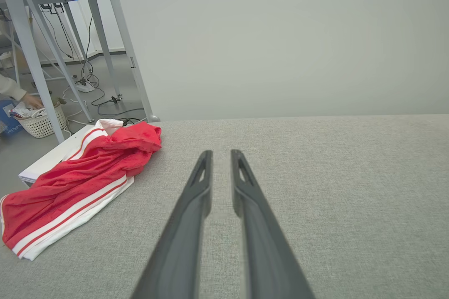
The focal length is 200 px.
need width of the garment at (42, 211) 0.086 metres
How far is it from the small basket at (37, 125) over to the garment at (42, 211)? 1.209 metres
